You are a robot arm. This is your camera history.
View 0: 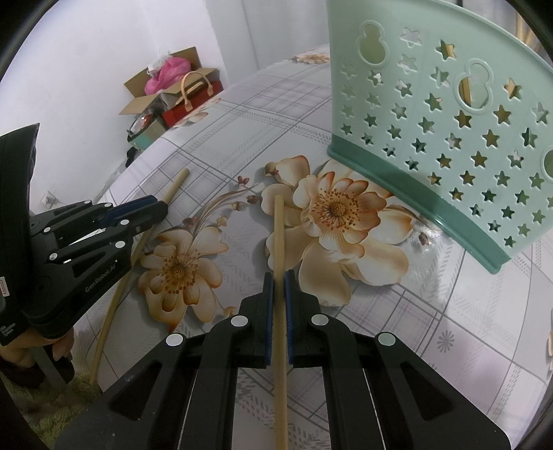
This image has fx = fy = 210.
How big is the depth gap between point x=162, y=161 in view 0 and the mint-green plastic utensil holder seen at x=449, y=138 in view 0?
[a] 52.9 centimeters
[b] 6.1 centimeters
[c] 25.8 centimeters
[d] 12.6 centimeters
d
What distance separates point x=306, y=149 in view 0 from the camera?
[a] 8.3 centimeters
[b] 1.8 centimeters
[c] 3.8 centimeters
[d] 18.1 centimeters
d
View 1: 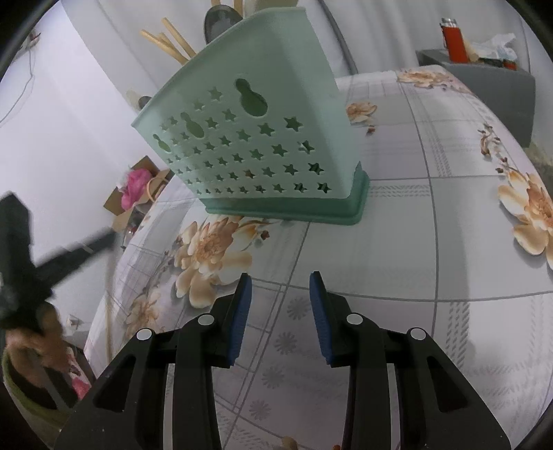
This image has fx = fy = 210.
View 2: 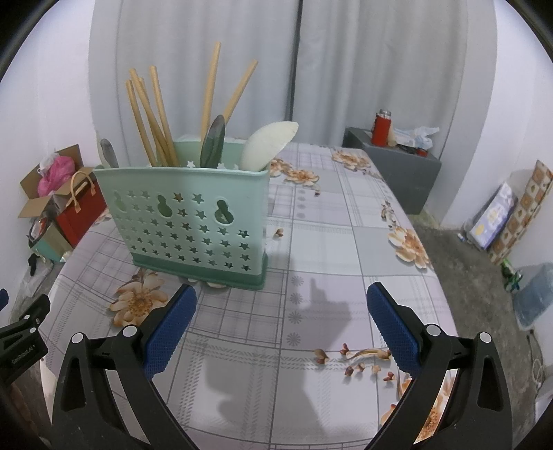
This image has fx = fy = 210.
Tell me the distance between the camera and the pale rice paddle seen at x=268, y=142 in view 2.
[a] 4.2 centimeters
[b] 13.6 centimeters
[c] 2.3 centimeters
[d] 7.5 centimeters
b
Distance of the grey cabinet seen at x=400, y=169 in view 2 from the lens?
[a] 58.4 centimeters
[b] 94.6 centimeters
b
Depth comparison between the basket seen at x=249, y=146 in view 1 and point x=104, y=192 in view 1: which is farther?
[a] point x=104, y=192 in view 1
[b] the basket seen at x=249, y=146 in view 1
a
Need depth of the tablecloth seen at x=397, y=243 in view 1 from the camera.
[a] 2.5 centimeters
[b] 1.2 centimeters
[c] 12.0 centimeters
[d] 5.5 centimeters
c
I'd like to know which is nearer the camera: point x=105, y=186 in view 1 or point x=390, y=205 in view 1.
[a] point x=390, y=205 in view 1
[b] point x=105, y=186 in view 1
a
